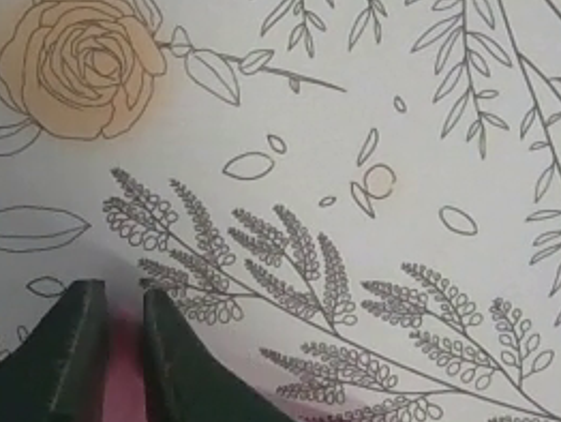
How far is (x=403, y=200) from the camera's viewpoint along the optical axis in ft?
0.512

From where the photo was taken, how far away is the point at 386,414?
6.44 inches

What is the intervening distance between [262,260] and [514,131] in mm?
50

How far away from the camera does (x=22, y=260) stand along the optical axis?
144mm

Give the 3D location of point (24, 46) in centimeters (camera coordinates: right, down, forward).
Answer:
(-4.3, -2.8, 13.8)

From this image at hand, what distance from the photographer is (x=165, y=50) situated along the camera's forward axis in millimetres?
143

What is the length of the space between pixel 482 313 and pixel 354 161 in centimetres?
3.8

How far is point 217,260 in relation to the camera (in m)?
0.151

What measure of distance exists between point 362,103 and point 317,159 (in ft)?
0.040

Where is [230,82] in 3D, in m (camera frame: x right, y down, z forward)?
(-0.009, -0.022, 0.146)

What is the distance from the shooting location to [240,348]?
0.155 metres

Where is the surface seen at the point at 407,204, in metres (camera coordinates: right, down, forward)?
(0.022, -0.001, 0.156)

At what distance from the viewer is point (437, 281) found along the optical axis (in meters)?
0.160

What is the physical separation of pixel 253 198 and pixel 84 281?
0.033 meters

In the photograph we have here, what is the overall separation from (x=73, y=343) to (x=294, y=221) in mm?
55

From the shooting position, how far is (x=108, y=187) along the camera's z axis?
0.145 m

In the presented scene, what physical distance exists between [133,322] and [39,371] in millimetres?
53

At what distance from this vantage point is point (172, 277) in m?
0.150
